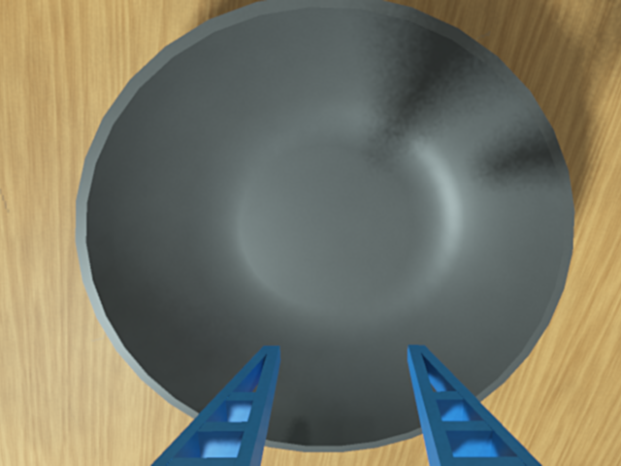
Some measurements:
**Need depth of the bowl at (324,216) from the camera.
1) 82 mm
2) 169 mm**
2

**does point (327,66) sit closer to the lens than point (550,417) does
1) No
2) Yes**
2

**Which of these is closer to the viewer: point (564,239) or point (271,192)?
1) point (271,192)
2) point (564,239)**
2

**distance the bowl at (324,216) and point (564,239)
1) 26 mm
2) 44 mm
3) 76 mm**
3

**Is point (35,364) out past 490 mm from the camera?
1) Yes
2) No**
2

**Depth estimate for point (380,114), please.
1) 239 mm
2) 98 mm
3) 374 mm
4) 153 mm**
4

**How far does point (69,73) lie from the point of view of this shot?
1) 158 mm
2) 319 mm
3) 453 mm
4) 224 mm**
1

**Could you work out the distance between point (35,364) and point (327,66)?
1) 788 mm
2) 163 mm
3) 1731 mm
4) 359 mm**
2

